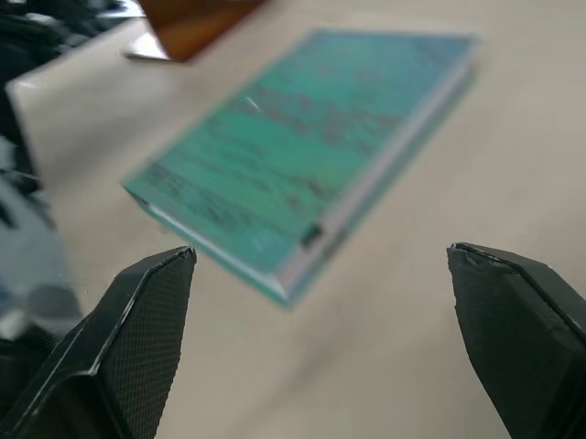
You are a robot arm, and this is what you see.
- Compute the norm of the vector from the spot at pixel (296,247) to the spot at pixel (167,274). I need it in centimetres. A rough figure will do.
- Best guess: 12 cm.
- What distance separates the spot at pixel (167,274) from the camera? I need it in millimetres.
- I'd say 82 mm.
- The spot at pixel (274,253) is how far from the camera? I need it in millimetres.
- 197 mm, roughly.
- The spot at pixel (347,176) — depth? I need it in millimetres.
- Close to 221 mm.
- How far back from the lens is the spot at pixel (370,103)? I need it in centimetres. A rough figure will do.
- It's 26 cm away.
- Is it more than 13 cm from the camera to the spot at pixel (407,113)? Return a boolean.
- True
